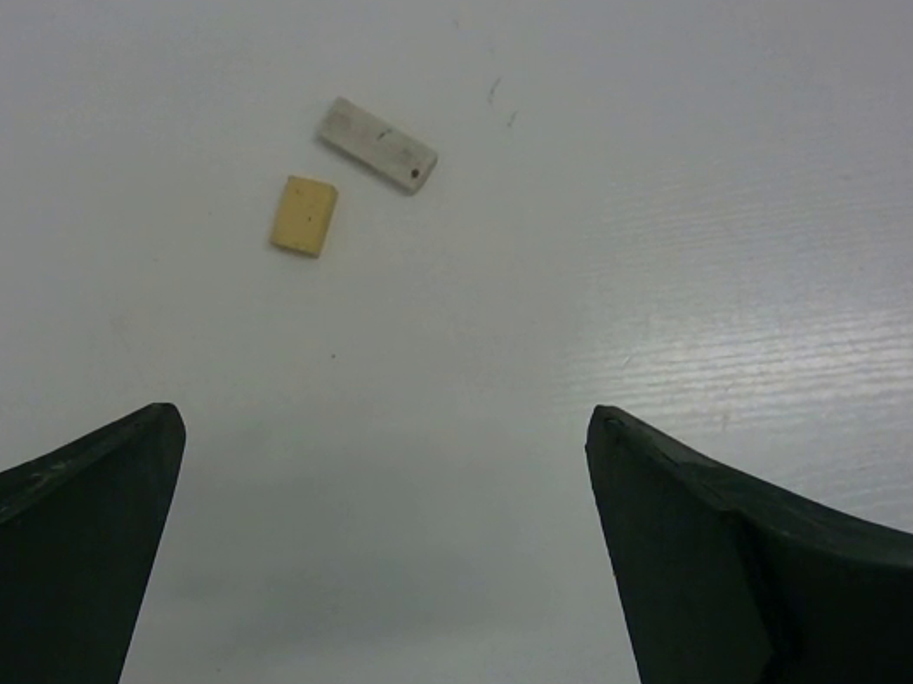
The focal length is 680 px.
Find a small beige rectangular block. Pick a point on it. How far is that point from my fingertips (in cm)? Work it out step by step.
Where the fingertips would meet: at (380, 419), depth ≈ 14.9 cm
Small beige rectangular block: at (304, 214), depth ≈ 30.3 cm
Ahead = object depth − fingertip depth = 30.3 − 14.9 = 15.4 cm
Right of the fingertips ≈ -4.0 cm
Down from the fingertips ≈ -7.4 cm
Total distance = √(ahead² + right² + down²) = √(15.4² + (-4.0)² + (-7.4)²) = 17.5 cm
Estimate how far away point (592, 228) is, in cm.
29.5
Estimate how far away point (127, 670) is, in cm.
30.3
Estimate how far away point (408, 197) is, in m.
0.308
